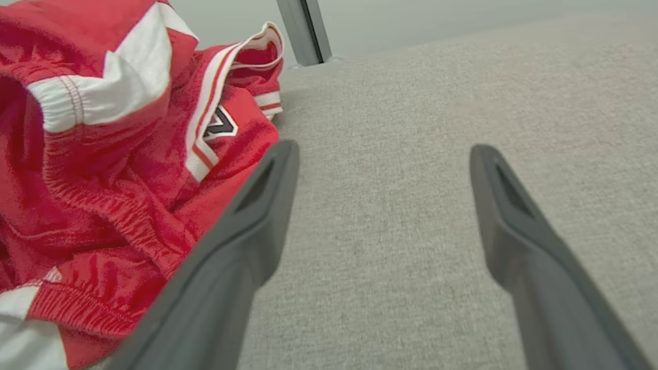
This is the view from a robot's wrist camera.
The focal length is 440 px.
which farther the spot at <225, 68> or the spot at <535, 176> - The spot at <225, 68>
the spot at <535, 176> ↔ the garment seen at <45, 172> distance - 10 in
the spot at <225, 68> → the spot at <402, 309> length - 8 in
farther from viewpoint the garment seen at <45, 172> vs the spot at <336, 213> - The spot at <336, 213>
